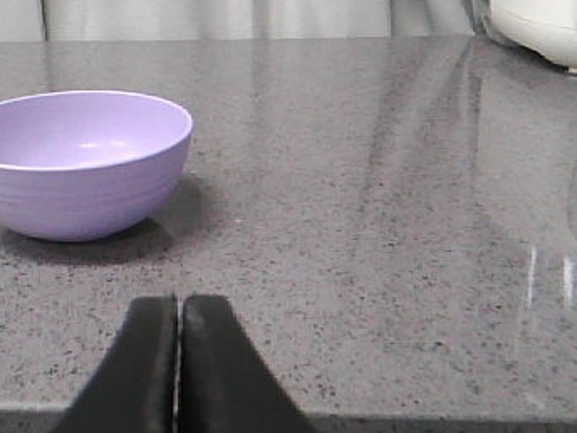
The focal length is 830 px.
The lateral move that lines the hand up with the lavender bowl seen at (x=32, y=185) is seven centimetres left.
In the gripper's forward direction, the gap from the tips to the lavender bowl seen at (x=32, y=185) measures twenty-seven centimetres.
